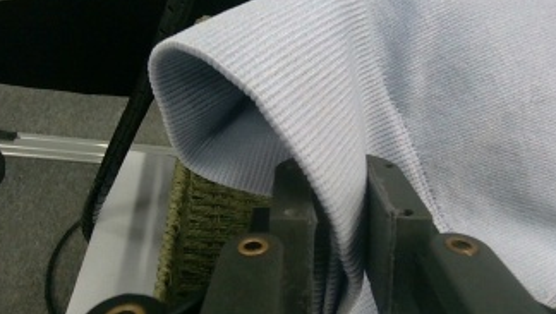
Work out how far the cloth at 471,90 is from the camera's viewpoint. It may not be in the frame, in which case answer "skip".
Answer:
119 millimetres
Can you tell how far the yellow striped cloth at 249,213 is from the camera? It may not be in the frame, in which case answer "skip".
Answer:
skip
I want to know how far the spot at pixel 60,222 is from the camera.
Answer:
998 millimetres
